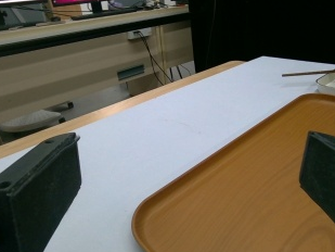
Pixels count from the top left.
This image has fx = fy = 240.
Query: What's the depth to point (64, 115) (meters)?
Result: About 1.926 m.
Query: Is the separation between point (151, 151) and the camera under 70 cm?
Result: Yes.
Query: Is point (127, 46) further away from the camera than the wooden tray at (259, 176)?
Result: Yes.
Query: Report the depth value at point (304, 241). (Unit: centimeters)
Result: About 18.1 cm.
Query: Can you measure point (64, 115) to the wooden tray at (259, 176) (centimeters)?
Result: About 193.2 cm.
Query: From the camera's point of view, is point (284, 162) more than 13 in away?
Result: No.
